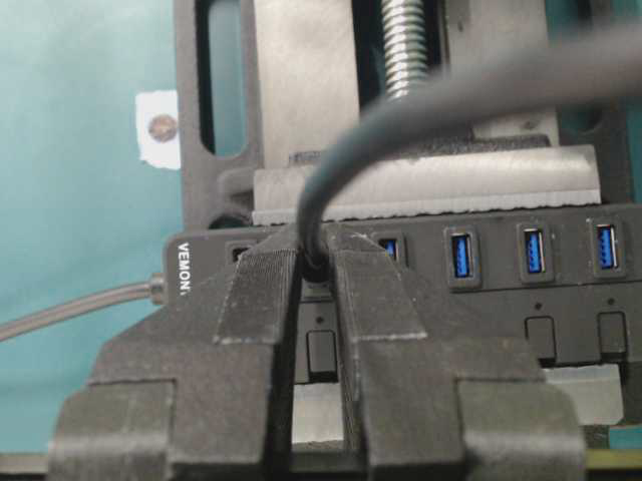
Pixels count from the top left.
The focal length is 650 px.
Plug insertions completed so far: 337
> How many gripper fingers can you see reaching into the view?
There are two gripper fingers in view.
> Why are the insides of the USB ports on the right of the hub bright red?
They aren't red; the insides of those ports are blue.
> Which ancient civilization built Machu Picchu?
The Inca
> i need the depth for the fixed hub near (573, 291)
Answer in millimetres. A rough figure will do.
The fixed hub near (573, 291) sits about 185 mm away.
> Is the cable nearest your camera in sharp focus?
No, it's blurry.
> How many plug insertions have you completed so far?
337 insertions
